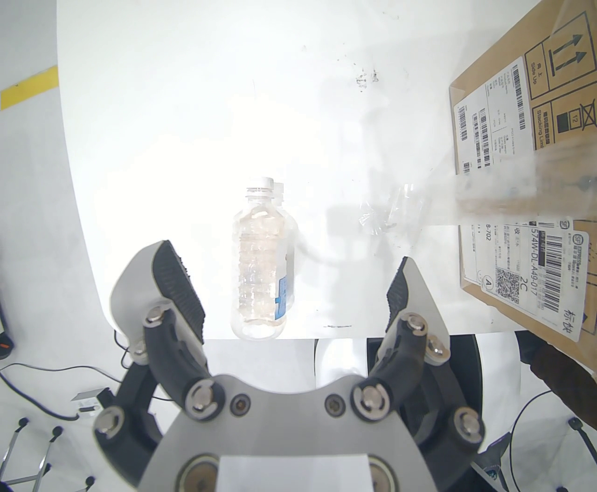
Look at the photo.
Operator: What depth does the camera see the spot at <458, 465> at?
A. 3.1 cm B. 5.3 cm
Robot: B.
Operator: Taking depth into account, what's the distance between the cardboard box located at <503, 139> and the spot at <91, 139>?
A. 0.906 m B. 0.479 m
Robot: B.
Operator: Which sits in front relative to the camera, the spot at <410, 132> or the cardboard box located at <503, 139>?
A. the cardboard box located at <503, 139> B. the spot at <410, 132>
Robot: A.
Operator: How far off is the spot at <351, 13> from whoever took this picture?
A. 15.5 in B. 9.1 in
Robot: B.
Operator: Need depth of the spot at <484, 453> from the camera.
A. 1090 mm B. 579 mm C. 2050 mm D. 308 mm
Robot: B.
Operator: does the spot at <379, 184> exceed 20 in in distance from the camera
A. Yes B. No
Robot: B.
